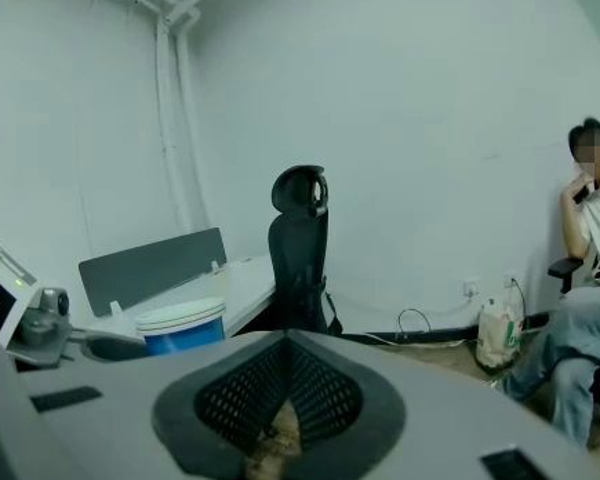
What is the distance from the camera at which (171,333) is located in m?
0.131

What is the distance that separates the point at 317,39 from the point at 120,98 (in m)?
1.241

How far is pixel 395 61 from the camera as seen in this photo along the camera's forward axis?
888 mm

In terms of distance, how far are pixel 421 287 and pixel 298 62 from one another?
1547 mm

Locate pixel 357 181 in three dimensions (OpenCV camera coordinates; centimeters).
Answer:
(32.4, -32.5, 112.2)

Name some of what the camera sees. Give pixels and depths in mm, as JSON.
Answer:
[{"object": "cups", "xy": [180, 327], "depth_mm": 132}]

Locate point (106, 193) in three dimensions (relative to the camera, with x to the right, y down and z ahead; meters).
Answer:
(-0.943, -0.220, 0.778)

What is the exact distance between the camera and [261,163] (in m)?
1.270

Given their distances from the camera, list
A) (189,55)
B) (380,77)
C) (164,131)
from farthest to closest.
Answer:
(189,55) → (164,131) → (380,77)

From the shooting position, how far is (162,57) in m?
1.002

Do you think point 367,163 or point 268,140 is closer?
point 367,163

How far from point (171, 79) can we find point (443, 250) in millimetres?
2104

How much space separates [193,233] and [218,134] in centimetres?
74.8

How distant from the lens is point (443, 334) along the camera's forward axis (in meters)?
1.120

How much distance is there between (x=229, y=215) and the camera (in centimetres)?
141.2

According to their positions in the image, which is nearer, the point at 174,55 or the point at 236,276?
the point at 236,276

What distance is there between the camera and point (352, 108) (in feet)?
3.402

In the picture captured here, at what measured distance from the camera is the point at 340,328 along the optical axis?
38.17 inches
